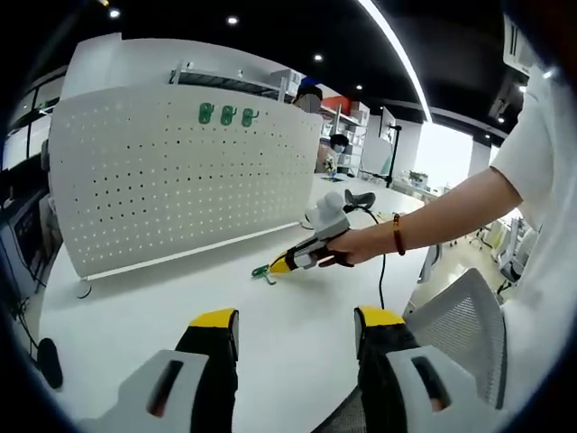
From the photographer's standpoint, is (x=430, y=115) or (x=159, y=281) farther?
(x=430, y=115)

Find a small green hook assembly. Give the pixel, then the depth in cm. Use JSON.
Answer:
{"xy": [262, 271], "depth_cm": 39.3}

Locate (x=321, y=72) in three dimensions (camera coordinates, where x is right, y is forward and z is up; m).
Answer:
(0.614, 3.190, 3.217)

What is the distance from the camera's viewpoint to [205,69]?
185.4cm

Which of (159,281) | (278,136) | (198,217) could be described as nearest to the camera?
(159,281)

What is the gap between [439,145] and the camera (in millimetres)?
3864

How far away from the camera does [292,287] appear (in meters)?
0.369

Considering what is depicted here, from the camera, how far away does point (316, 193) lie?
3.587 feet

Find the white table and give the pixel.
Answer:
(135, 334)

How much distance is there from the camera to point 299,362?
218mm

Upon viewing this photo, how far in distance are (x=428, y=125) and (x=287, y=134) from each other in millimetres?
5832

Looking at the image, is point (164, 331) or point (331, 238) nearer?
point (164, 331)

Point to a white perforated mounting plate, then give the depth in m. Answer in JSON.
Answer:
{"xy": [180, 176], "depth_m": 0.328}

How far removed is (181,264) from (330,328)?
33.3 centimetres

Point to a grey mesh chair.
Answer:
(460,325)

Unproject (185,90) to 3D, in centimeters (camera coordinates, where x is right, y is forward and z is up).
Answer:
(-20.4, 25.5, 24.6)

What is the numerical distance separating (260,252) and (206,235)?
5.44 inches

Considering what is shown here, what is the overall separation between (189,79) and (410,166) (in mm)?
5595

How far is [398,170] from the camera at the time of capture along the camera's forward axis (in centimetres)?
492.0

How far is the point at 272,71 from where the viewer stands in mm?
2603

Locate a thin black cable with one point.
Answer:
[382,271]

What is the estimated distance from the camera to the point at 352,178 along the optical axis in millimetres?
2014
